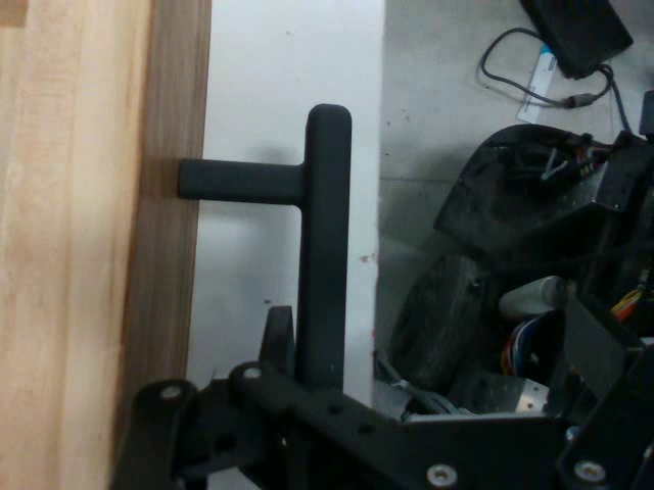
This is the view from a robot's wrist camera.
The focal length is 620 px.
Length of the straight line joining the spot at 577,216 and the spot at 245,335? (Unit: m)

0.457 m

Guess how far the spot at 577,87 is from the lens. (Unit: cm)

88.5 cm

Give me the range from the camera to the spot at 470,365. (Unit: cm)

63.9 cm

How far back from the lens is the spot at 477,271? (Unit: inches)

26.0 in

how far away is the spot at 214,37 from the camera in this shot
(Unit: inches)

10.8 in

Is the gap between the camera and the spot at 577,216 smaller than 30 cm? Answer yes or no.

no

